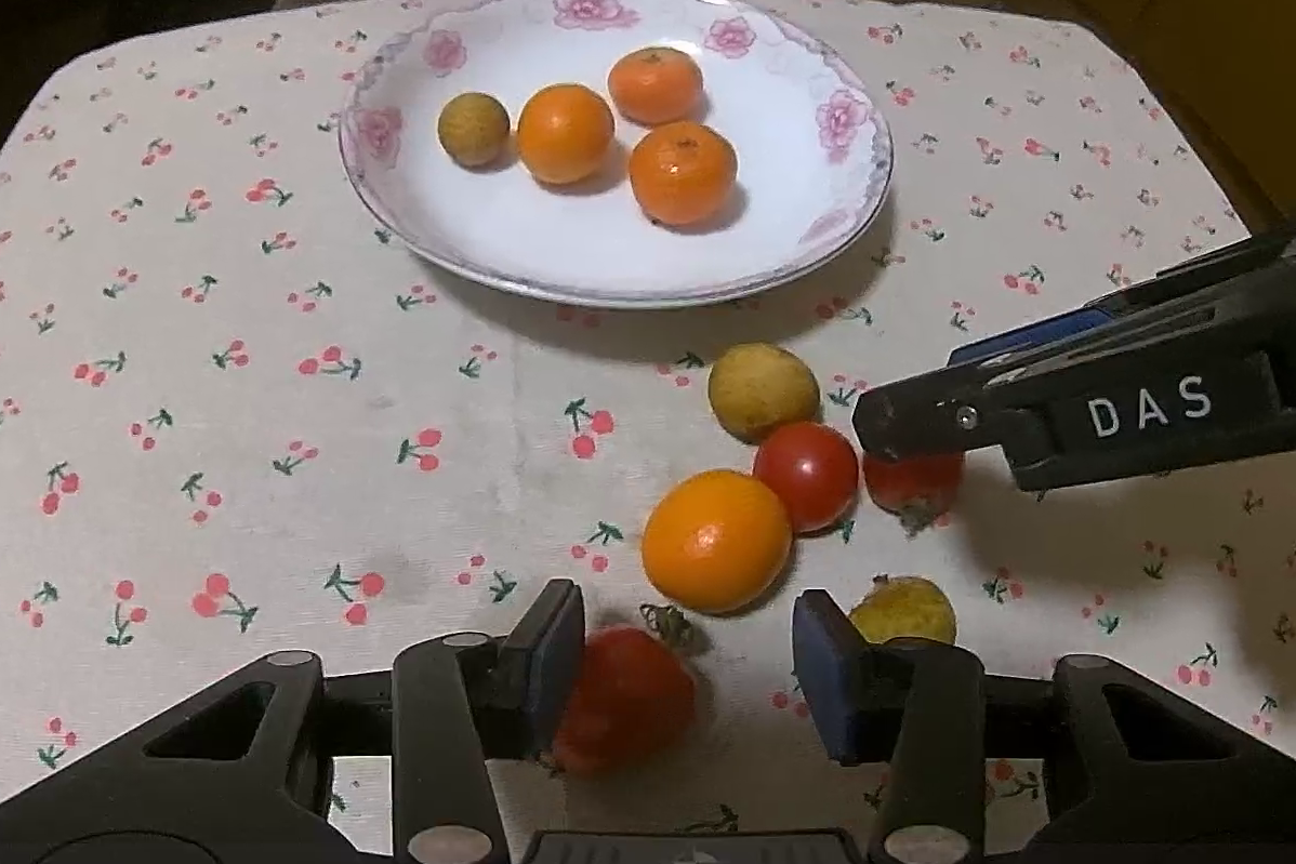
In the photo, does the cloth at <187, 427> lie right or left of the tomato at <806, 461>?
left
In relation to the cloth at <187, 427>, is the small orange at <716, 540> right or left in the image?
right
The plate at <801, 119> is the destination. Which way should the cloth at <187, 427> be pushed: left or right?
right
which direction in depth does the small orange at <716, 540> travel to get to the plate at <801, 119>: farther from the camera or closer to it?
farther
